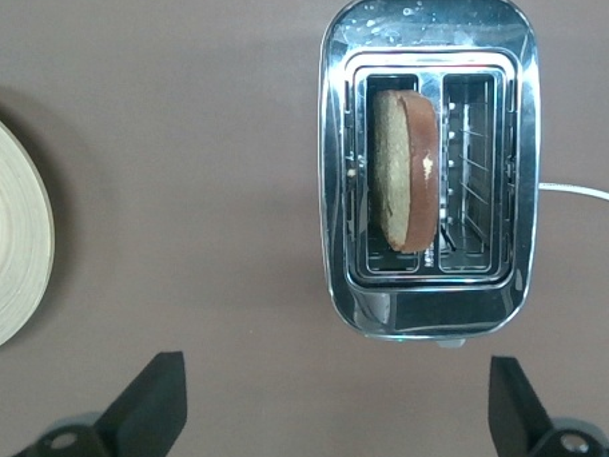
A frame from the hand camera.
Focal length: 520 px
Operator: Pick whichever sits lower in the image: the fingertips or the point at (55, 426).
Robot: the point at (55, 426)
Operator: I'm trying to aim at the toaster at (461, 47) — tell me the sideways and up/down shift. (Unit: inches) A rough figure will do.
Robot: right by 3, then up by 5
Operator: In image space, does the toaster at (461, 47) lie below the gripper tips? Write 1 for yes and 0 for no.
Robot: 0
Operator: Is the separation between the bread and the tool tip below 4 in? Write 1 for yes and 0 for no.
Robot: 0
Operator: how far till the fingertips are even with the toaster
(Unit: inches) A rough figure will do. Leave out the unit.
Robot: 8
